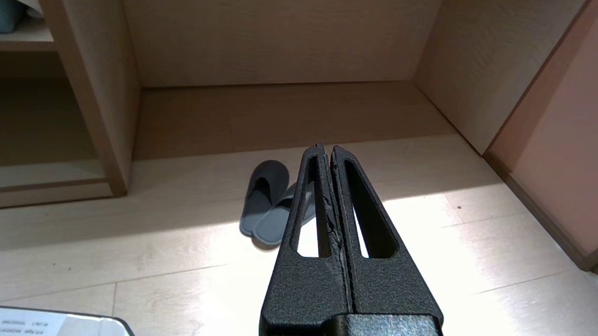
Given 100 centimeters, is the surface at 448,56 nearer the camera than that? No.
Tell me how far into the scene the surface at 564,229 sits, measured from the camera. Approx. 94.3 centimeters.
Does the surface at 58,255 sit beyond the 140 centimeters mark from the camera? No.
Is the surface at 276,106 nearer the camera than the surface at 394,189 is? No.
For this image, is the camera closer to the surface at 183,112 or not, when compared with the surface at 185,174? No.
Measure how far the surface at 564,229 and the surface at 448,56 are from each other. Approx. 73.3 centimeters.
